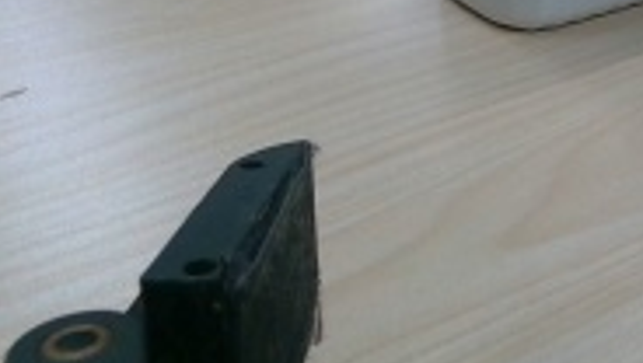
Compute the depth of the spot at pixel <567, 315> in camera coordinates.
16.8 centimetres.
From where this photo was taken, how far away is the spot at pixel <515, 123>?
23.4 centimetres.
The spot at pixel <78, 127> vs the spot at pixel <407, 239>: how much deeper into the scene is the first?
5.7 centimetres.
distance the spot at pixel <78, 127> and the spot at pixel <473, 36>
14.2 centimetres.
